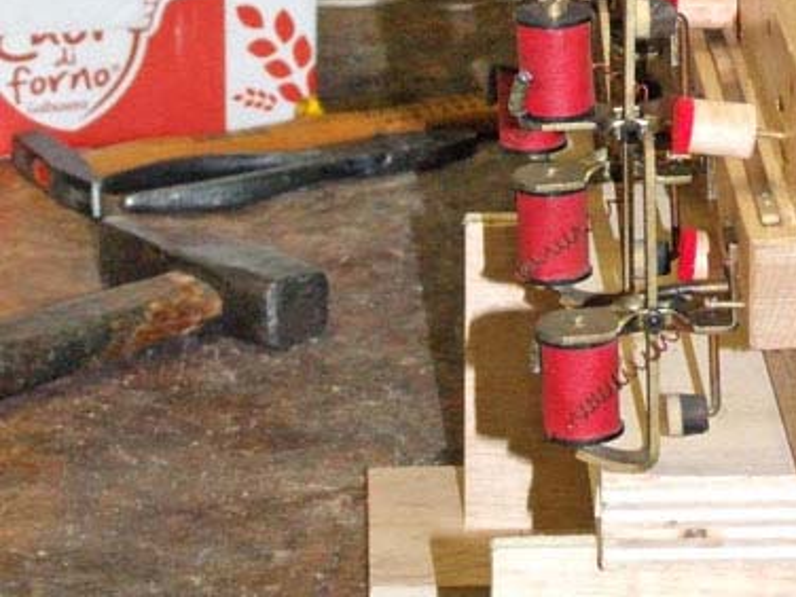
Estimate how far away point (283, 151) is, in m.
2.15
